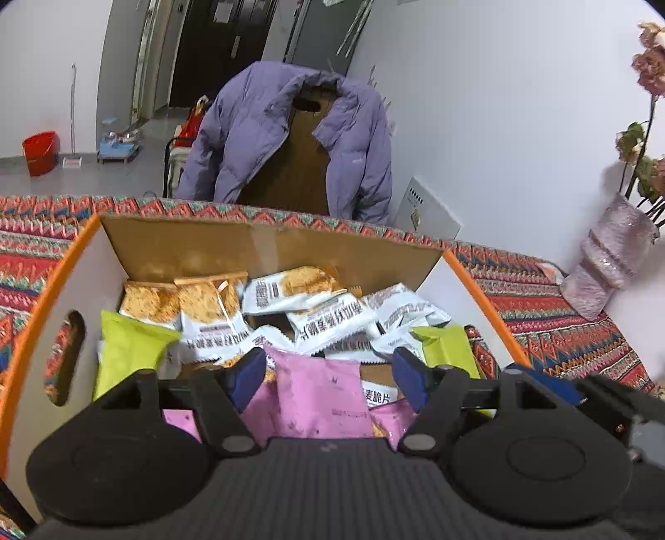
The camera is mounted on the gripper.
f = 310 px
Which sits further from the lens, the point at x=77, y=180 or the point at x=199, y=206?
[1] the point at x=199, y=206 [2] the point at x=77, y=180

2

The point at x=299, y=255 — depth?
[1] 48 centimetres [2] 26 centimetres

2

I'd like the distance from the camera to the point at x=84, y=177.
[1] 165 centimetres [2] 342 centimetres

1

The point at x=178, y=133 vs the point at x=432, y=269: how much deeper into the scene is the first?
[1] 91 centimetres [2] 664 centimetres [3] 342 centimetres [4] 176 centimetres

1

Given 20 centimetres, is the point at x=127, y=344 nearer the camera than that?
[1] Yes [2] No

1

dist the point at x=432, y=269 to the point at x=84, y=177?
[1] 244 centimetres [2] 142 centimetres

1

